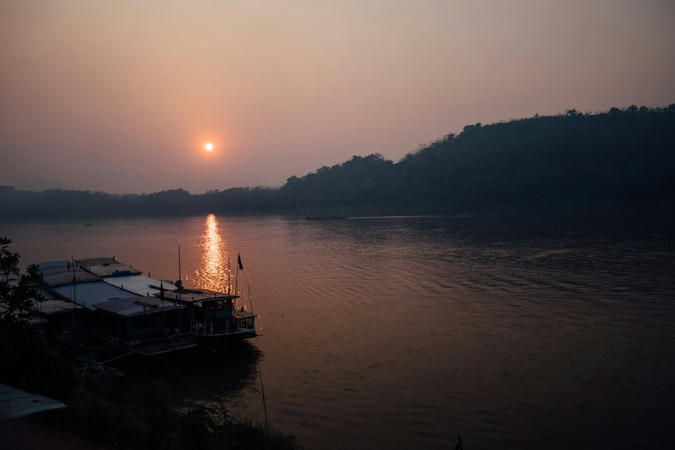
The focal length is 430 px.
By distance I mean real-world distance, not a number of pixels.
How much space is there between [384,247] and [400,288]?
2288 cm

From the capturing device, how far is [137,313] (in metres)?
19.3

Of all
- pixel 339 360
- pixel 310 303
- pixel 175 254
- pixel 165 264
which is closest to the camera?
pixel 339 360

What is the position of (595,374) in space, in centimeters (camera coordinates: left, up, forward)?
(-1032, -602, 1734)

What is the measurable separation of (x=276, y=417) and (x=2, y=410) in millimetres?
9158

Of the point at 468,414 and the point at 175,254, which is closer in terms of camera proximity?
the point at 468,414

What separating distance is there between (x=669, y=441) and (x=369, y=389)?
951 centimetres

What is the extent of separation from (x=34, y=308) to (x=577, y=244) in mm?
54700

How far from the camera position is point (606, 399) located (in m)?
15.4

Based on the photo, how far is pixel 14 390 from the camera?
8335mm

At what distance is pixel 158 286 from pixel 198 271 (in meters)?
19.6

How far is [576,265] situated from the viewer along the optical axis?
39950 millimetres

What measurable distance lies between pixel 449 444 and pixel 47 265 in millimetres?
32736

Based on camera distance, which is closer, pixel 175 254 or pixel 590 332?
pixel 590 332

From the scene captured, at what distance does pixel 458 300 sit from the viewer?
29457 mm

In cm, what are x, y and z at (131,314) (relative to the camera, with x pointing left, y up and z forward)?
(911, -396, 1916)

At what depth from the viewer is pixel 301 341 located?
22.5m

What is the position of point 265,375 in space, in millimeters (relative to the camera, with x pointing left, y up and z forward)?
(3054, -6431, 18444)

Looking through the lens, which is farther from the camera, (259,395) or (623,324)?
(623,324)

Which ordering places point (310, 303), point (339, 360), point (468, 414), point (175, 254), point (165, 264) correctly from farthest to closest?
point (175, 254) > point (165, 264) > point (310, 303) > point (339, 360) > point (468, 414)

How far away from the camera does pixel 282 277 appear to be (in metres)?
40.0

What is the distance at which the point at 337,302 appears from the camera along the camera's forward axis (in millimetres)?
30304

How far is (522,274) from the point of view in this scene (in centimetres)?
3677
